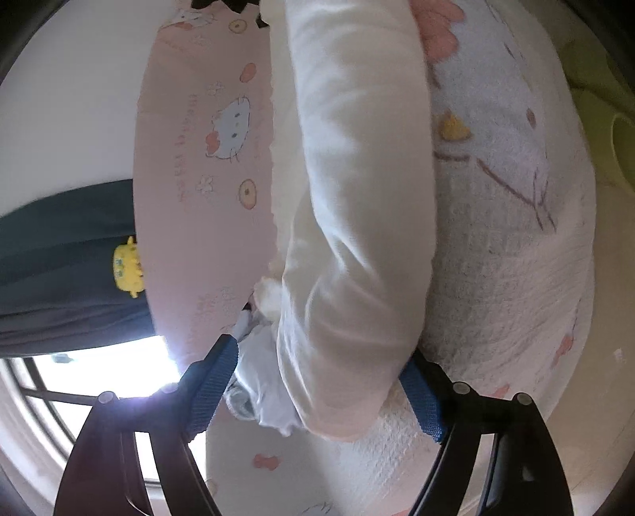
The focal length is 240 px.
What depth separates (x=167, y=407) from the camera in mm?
61

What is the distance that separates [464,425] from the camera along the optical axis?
0.175 ft

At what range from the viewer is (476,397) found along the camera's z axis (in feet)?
0.211

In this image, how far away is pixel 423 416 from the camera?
75 mm

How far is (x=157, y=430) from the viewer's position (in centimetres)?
5.0

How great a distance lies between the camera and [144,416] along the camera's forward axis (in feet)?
0.176

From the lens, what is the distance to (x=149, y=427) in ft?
0.164

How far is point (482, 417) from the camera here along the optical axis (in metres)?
0.054

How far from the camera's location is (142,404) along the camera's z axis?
58mm

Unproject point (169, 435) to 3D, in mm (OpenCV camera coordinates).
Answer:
(-43, 50, 50)
